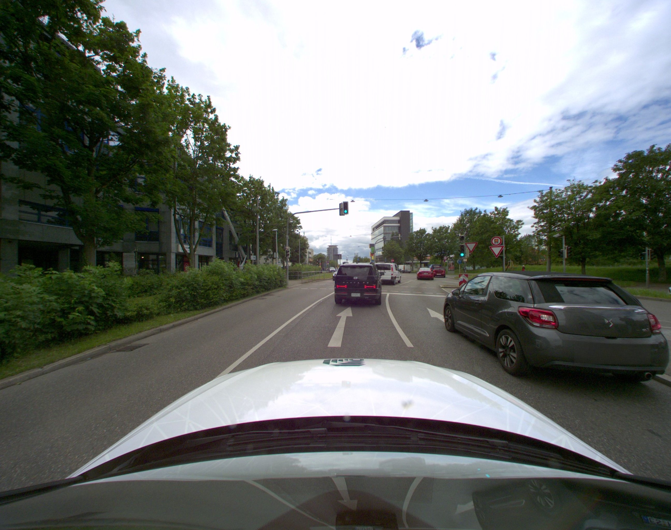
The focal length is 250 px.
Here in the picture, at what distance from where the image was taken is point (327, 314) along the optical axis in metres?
8.03

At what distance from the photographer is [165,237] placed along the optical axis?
2280 cm

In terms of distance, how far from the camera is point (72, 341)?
5390 mm

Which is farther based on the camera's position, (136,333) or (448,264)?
(448,264)

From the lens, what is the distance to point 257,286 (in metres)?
13.8

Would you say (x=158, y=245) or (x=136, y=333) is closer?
(x=136, y=333)

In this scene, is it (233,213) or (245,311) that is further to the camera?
(233,213)

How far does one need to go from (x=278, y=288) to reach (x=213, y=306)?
23.7 feet

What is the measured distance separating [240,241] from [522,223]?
1487 inches

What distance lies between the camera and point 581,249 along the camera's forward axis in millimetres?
25016

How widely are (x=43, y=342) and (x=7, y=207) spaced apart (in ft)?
41.2

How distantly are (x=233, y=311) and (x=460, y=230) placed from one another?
53575 millimetres

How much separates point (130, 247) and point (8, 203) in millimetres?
10487

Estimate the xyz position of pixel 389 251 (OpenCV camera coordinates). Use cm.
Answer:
(1436, -331, 7320)

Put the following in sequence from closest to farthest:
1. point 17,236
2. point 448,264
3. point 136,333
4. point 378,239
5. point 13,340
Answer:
point 13,340, point 136,333, point 17,236, point 378,239, point 448,264

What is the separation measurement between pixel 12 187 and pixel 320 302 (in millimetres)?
15510

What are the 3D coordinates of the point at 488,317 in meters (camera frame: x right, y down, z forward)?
(2.41, 0.87, 4.08)

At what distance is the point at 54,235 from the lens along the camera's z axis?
13.5 metres

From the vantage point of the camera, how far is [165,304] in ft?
26.4

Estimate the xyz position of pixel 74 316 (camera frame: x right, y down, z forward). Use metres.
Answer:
(-5.40, 1.06, 5.10)

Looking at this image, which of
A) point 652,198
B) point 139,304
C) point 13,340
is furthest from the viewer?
point 652,198

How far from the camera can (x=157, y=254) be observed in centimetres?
2472

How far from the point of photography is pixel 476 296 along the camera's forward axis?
4700mm
